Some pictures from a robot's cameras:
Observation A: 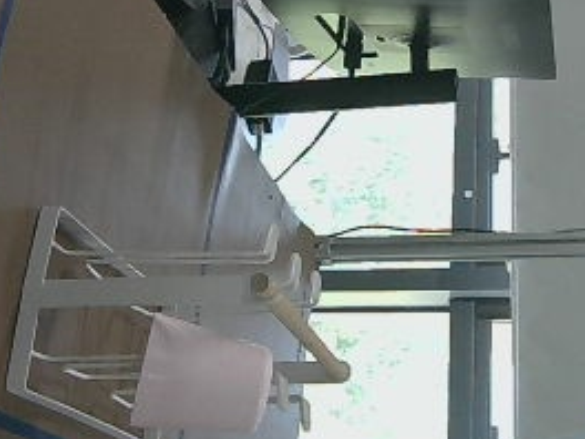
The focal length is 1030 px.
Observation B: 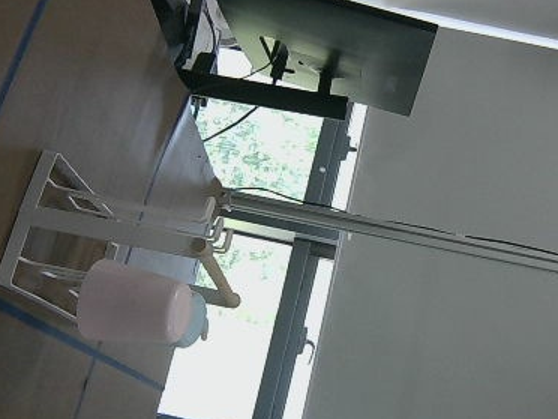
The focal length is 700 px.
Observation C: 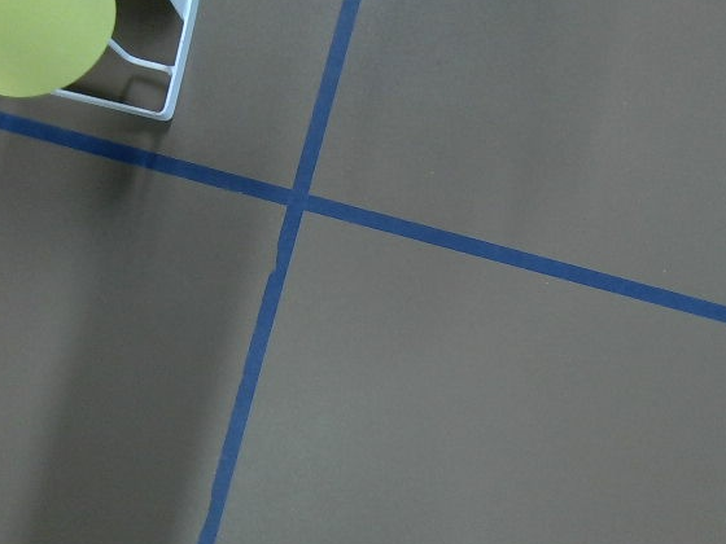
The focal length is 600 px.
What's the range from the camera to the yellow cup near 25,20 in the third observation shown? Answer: 0.222 m
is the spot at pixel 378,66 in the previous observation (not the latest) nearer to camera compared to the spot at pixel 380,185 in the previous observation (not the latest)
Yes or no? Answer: yes
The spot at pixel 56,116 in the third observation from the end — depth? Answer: 0.768 m
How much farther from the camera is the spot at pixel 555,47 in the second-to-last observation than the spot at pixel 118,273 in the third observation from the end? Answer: 1.887 m
